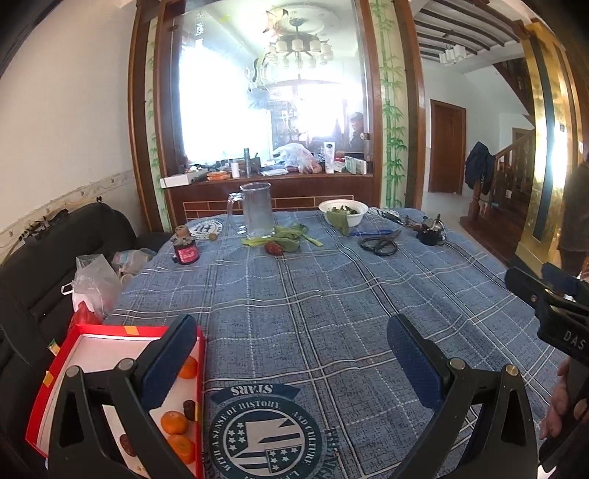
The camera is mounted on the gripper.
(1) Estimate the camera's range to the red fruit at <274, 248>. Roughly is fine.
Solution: ~21 inches.
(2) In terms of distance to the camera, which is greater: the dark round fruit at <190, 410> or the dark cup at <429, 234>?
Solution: The dark cup.
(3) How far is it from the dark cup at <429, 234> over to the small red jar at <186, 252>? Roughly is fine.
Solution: ~24 inches.
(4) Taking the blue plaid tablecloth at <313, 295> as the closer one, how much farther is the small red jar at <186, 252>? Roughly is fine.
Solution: ~4 inches.
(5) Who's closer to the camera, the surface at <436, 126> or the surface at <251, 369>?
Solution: The surface at <251, 369>.
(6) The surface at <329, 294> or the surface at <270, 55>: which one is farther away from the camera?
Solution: The surface at <270, 55>.
